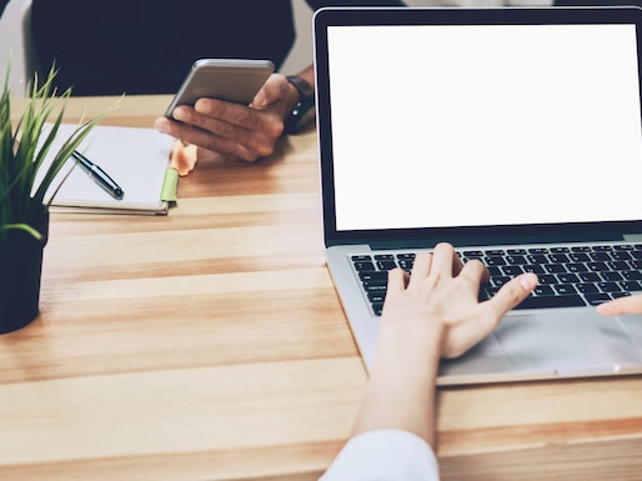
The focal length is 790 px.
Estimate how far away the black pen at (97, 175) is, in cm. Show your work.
Edges: (73, 151), (122, 199)
Real size across the view ≈ 7.9 cm
Size in pixels = sqrt((122 - 73)^2 + (199 - 151)^2) = 69 px
Distance = focal length * real size / size in pixels = 790 * 7.9 / 69 = 90.4 cm
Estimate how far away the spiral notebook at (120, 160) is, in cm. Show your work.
Edges: (37, 171), (164, 180)
Real size across the view ≈ 15.3 cm
Size in pixels = sqrt((164 - 37)^2 + (180 - 171)^2) = 127 px
Distance = focal length * real size / size in pixels = 790 * 15.3 / 127 = 95.2 cm
